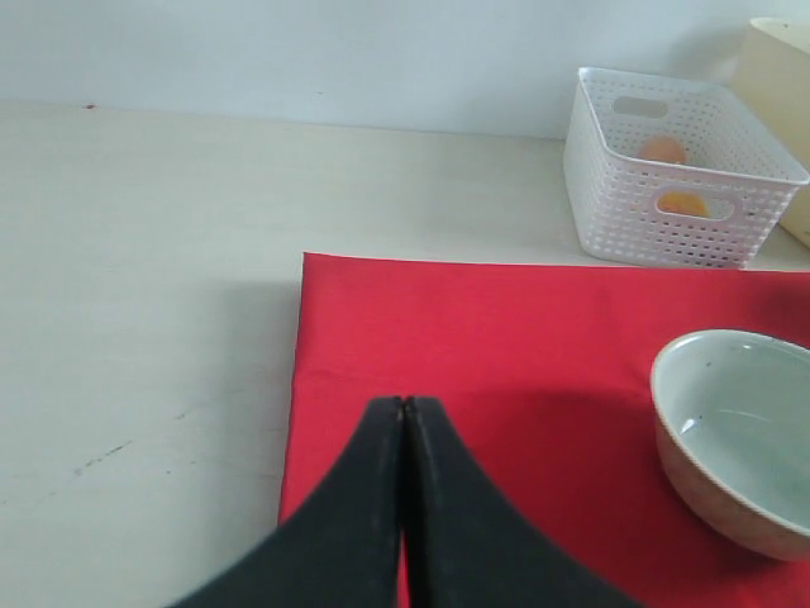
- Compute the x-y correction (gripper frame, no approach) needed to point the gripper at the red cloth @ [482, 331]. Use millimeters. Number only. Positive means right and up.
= [48, -94]
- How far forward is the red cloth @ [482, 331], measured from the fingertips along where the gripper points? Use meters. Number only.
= 0.245
